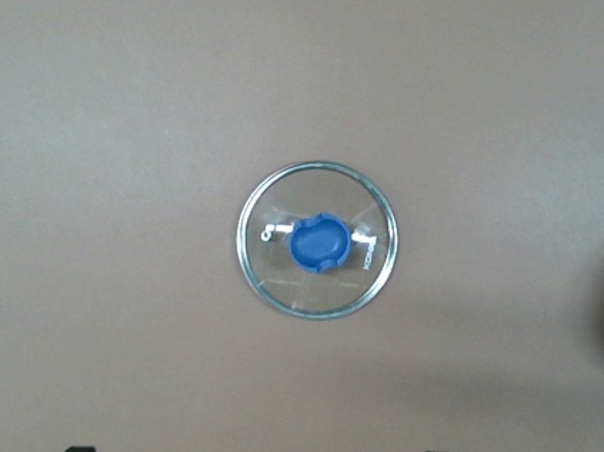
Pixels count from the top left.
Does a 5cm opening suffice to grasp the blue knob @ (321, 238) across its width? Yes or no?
No.
